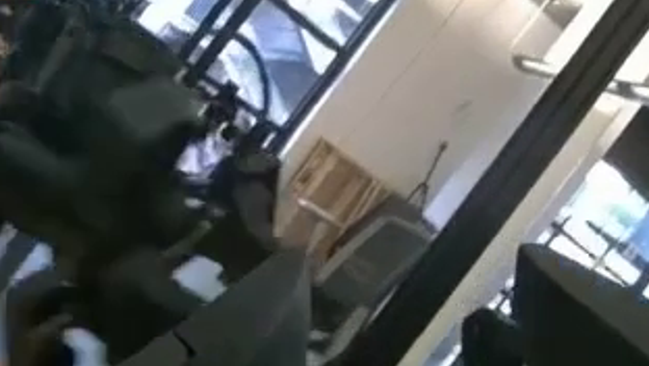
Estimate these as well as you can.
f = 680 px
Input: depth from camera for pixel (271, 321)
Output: 7.9 cm from the camera.
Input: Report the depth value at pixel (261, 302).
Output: 8.3 cm.
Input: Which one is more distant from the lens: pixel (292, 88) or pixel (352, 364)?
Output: Pixel (292, 88), I'd say.
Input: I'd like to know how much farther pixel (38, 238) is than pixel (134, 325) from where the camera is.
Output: By about 6.1 cm.
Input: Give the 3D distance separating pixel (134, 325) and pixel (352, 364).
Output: Roughly 35.7 cm in a straight line.
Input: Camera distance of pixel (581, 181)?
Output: I'd say 439.4 cm.
